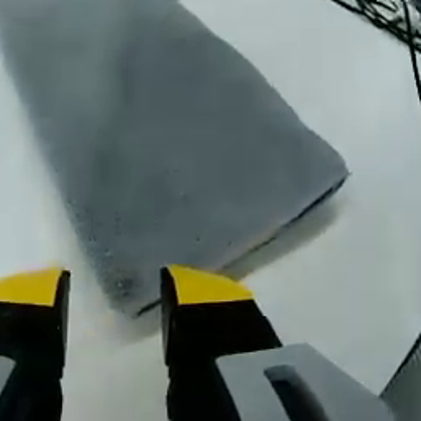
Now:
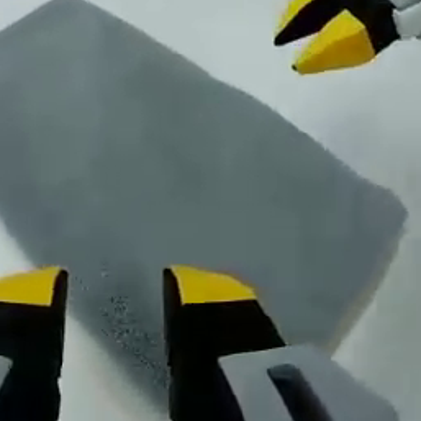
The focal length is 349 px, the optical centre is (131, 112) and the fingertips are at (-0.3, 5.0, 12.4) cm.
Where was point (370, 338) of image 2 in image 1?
[293, 270]
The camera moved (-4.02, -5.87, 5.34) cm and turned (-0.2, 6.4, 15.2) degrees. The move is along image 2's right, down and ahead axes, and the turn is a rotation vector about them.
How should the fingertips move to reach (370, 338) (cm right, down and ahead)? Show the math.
Match in image 1: (293, 270)
Lens distortion: too large to triangulate
Depth ≈ 13.1 cm
Right of the camera ≈ 13.7 cm
Down from the camera ≈ 13.0 cm
From the fingertips = (right, down, depth) - fingertips = (13.7, 13.0, 13.1) - (-0.3, 5.0, 12.4) = (14.0, 8.0, 0.7) cm
Would closing now pinch that exact spot? no
